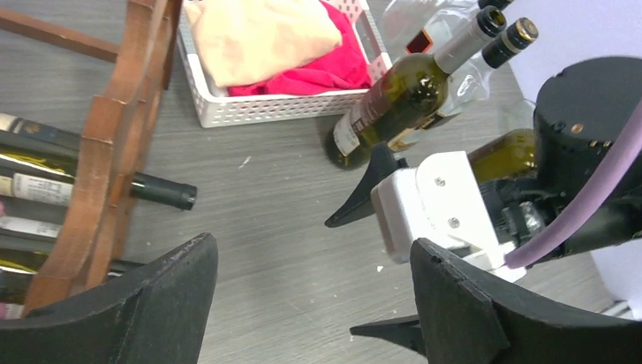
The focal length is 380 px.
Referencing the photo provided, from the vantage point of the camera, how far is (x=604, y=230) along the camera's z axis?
0.219 meters

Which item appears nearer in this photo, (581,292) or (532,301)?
(532,301)

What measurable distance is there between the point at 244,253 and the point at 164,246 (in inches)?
3.67

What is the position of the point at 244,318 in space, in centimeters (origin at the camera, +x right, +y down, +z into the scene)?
(-9.1, 16.1, 44.3)

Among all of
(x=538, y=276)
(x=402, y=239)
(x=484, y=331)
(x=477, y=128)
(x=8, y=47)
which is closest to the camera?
(x=484, y=331)

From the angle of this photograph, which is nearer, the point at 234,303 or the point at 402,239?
the point at 402,239

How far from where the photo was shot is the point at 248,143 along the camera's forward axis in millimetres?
527

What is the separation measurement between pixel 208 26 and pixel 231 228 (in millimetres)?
252

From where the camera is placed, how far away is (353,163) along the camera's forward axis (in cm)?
56.2

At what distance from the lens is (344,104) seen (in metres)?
0.569

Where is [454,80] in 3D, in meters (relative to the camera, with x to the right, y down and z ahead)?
(0.157, -0.119, 0.454)

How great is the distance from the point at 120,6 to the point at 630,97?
1.867 ft

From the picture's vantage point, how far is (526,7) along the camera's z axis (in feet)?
2.853

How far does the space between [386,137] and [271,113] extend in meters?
0.158

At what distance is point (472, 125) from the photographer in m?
0.748

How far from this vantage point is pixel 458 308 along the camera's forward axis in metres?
0.094

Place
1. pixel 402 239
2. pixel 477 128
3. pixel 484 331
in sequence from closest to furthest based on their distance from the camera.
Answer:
pixel 484 331 → pixel 402 239 → pixel 477 128

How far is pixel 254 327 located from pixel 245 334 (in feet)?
0.042

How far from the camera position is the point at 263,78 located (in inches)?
19.07

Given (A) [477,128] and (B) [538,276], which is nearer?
(B) [538,276]

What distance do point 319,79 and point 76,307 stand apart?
449mm

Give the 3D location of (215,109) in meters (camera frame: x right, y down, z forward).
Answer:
(-0.127, -0.087, 0.462)

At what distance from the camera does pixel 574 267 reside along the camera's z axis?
0.735 meters
